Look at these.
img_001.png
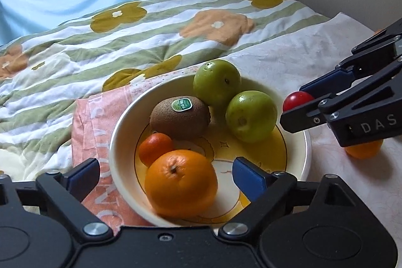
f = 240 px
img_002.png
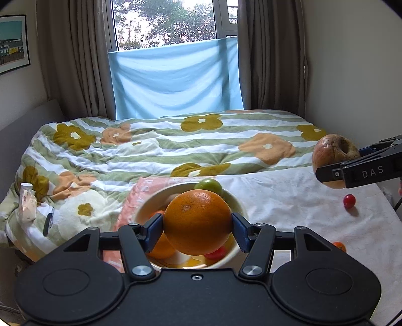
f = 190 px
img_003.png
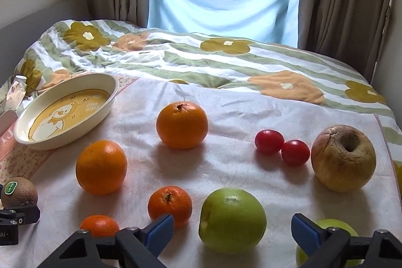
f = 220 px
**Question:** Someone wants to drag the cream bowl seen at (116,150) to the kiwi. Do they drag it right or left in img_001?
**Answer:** Right.

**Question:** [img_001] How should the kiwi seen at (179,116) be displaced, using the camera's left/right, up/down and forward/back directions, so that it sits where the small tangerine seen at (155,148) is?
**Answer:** Left 0.024 m, then down 0.029 m, then back 0.019 m.

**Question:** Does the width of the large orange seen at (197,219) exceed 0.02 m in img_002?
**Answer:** Yes.

